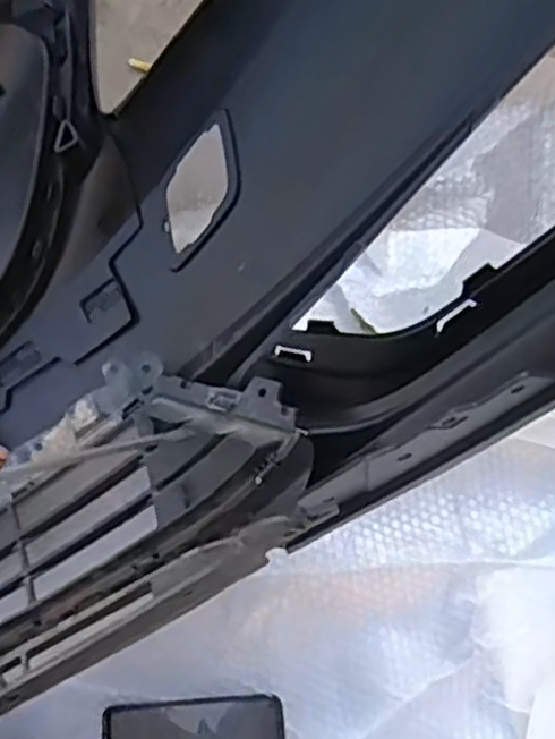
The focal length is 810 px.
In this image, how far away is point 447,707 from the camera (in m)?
0.76

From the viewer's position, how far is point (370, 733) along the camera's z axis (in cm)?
74.2

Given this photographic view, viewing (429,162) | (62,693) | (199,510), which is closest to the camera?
(429,162)

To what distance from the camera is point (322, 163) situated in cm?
57.4

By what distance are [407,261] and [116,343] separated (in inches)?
11.73

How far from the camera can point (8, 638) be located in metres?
0.64

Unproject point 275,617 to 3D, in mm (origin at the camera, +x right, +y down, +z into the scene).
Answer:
(-2, 229, 763)

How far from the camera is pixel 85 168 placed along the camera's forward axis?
64.3 centimetres

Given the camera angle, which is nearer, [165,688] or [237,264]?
[237,264]

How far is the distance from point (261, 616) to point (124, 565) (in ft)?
0.66

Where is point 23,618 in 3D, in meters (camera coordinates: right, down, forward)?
(-0.198, 0.194, 0.634)

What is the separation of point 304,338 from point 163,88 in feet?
0.70

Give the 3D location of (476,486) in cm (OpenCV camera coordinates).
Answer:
(19.3, 11.3, 80.7)

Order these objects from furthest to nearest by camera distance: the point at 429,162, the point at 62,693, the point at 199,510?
the point at 62,693 → the point at 199,510 → the point at 429,162

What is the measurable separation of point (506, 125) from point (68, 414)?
545 mm

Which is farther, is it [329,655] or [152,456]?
[329,655]

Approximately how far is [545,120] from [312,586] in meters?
0.53

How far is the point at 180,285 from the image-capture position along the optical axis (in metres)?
0.64

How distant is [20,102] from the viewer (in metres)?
0.63

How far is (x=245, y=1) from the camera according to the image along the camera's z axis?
553mm

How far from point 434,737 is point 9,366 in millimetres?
505

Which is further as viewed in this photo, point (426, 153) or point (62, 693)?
point (62, 693)

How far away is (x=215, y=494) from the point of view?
57.9 centimetres
